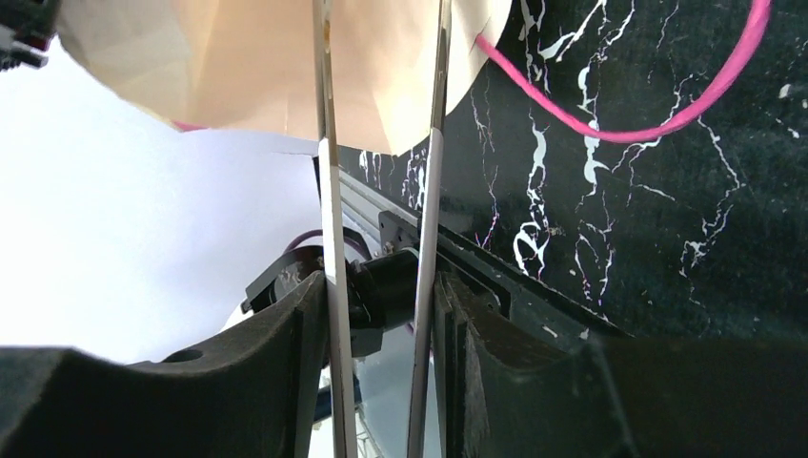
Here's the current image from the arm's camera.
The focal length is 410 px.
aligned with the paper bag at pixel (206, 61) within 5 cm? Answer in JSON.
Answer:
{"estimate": false}
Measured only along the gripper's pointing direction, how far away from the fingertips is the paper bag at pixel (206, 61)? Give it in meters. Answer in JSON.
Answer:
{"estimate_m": 0.108}
